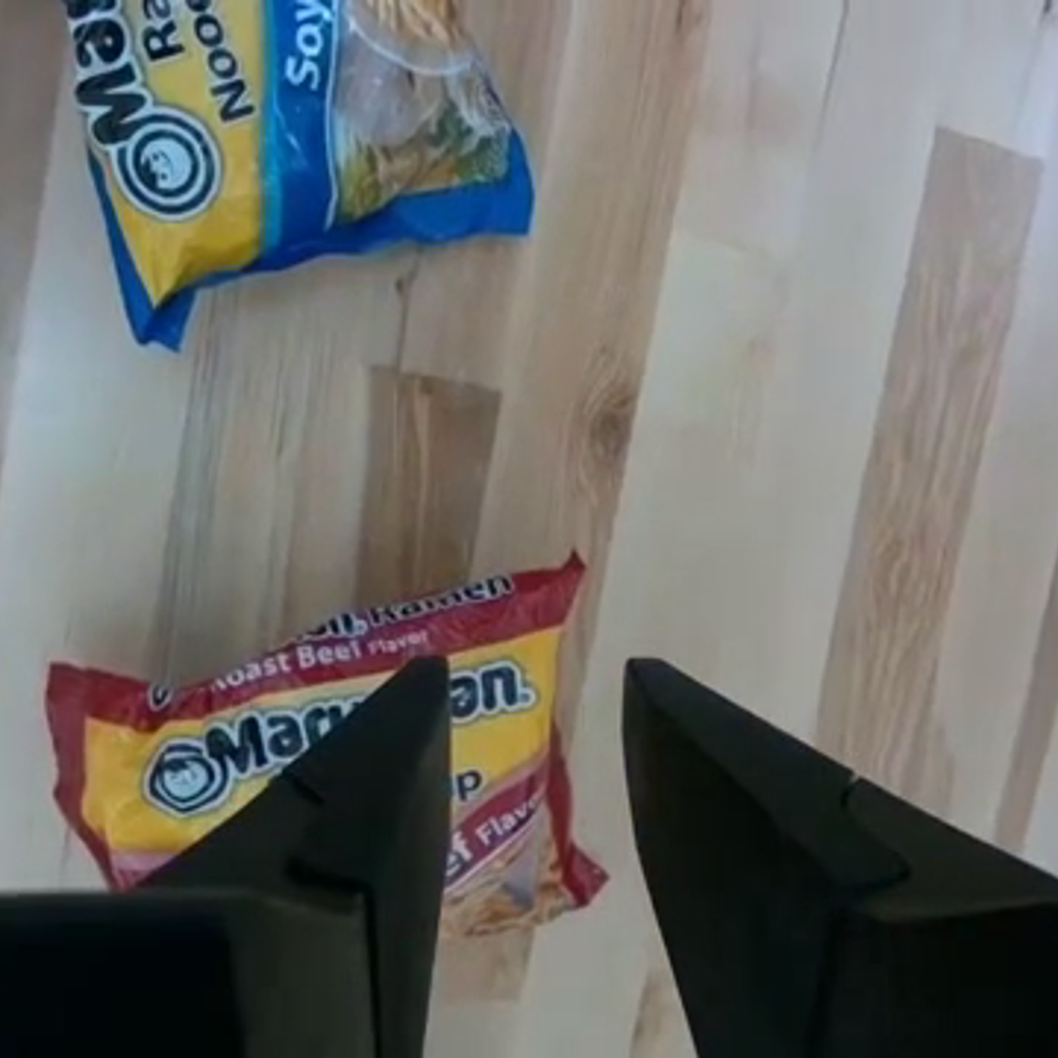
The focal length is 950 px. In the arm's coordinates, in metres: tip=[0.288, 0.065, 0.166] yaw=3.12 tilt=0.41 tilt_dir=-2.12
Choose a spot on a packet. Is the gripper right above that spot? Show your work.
Packet: pixel (301, 130)
Where the gripper would land: (382, 619)
Offset right in the picture ≈ -0.020 m
Offset up in the picture ≈ 0.115 m
Picture right, in the arm's axes = (cos(yaw), sin(yaw)) = (cos(3.12), sin(3.12)) = (-1.000, 0.022)
Picture up, in the arm's axes = (-sin(yaw), cos(yaw)) = (-0.022, -1.000)
Move = offset right × picture right + offset up × picture up = -0.020 × (-1.000, 0.022) + 0.115 × (-0.022, -1.000) = (0.017, -0.115) m
New position = tip + move = (0.288, 0.065) + (0.017, -0.115) = (0.305, -0.050) m
Distance to move = √(0.017² + (-0.115)²) = 0.116 m
Lined up (within 0.02 m)? 0.116 ≥ 0.02, so no
